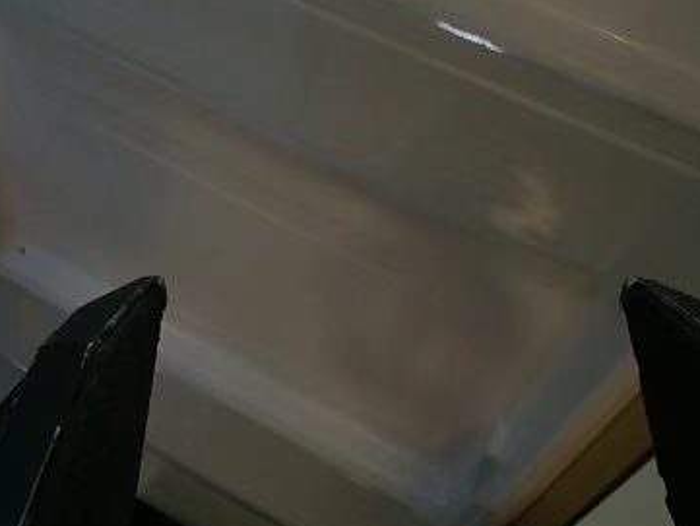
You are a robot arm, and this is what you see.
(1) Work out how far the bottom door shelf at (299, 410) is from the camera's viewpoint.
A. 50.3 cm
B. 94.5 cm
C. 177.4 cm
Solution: A
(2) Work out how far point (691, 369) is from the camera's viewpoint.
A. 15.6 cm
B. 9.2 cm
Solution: B
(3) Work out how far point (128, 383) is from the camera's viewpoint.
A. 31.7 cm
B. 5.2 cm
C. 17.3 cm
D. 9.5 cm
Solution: D
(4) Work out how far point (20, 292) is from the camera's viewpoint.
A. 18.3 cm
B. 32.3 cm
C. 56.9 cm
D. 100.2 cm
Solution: C
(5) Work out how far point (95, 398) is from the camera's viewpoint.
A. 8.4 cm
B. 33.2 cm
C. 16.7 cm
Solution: A
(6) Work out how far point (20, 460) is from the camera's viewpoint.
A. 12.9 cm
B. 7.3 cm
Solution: B
